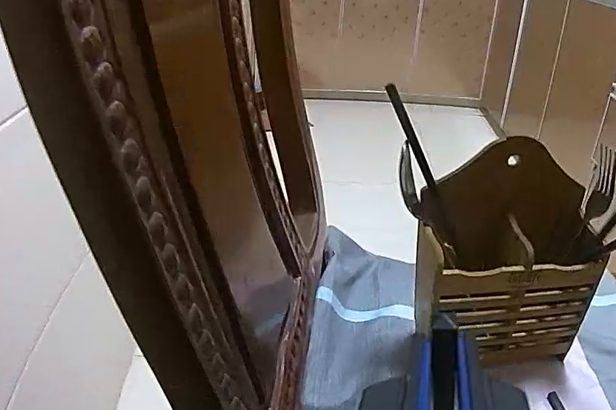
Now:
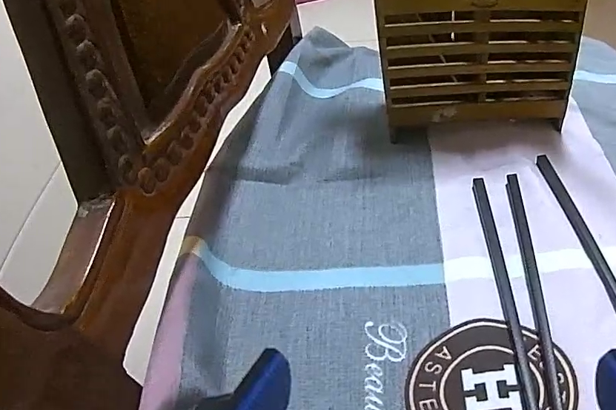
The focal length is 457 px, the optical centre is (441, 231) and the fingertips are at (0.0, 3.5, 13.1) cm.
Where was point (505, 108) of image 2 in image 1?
[523, 351]
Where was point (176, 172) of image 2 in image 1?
out of view
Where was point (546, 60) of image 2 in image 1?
[562, 317]
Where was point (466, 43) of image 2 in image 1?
[501, 311]
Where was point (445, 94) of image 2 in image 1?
[477, 345]
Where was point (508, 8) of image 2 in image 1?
[540, 287]
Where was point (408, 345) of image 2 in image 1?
out of view
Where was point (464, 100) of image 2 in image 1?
[492, 349]
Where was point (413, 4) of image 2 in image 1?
[465, 287]
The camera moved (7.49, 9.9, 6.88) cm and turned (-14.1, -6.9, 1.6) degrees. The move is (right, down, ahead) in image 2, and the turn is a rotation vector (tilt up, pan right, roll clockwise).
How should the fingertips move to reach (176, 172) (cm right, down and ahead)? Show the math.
In image 1: out of view, so can't triangulate
Depth ~ 20.3 cm
Right of the camera ~ -13.5 cm
Down from the camera ~ -3.0 cm
From the fingertips = (right, down, depth) - fingertips = (-13.5, -3.0, 20.3) - (0.0, 3.5, 13.1) = (-13.5, -6.5, 7.2) cm
Would closing now pinch that exact spot? no
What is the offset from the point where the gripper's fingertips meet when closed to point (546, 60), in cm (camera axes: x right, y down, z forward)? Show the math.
In image 1: (562, 317)
Lens distortion: too large to triangulate
Depth ~ 30.4 cm
Right of the camera ~ 7.5 cm
Down from the camera ~ -12.2 cm
From the fingertips = (right, down, depth) - fingertips = (7.5, -12.2, 30.4) - (0.0, 3.5, 13.1) = (7.5, -15.7, 17.3) cm
Would closing now pinch that exact spot? no
